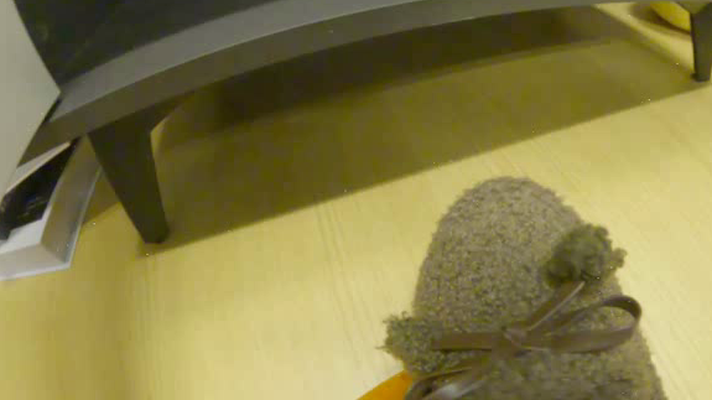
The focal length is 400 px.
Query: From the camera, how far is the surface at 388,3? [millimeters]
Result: 141 mm
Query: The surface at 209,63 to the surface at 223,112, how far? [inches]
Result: 7.2 in
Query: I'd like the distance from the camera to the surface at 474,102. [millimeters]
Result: 263 mm
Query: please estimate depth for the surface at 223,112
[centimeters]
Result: 31.8 cm
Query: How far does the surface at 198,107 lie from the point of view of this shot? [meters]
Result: 0.333 m
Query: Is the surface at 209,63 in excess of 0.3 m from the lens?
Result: nope
